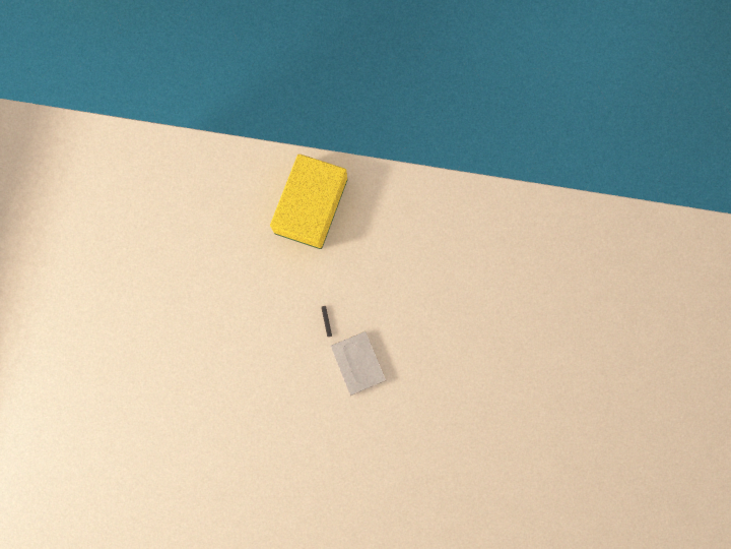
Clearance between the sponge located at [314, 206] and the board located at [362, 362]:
5.2 in
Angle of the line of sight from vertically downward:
12°
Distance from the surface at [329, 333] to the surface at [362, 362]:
2.4 in
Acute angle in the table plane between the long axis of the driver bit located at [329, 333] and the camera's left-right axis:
78°
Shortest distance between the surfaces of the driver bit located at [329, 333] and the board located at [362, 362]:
0.5 in
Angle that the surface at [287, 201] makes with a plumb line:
90°
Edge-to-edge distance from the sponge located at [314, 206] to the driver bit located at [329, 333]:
3.2 in
